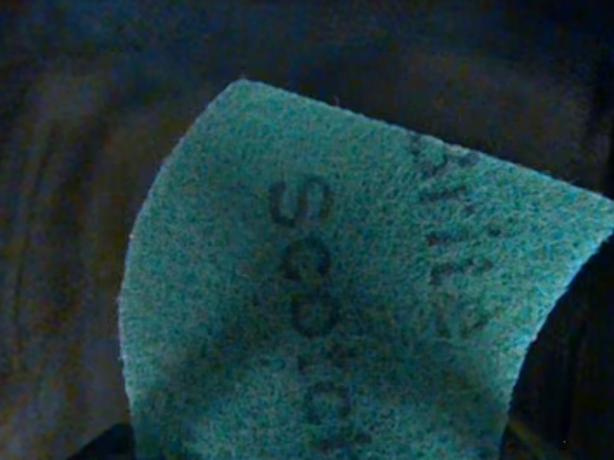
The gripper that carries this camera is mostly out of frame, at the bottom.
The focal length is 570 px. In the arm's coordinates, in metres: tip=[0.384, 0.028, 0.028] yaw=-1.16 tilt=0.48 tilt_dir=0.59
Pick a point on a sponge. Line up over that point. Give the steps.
Sponge: pixel (356, 256)
Where the gripper would land: (315, 454)
Gap right in the picture ~ 0.007 m
Gap up in the picture ~ 0.034 m
Picture right, in the arm's axes = (cos(yaw), sin(yaw)) = (cos(-1.16), sin(-1.16)) = (0.399, -0.917)
Picture up, in the arm's axes = (-sin(yaw), cos(yaw)) = (0.917, 0.399)
Move = gap right * picture right + gap up * picture up = 0.007 * (0.399, -0.917) + 0.034 * (0.917, 0.399) = (0.034, 0.007) m
New position = tip + move = (0.384, 0.028) + (0.034, 0.007) = (0.418, 0.035) m
Length of the move = sqrt(0.034**2 + 0.007**2) = 0.035 m
Lined up before the move (within 0.02 m)? 0.035 >= 0.02, so no
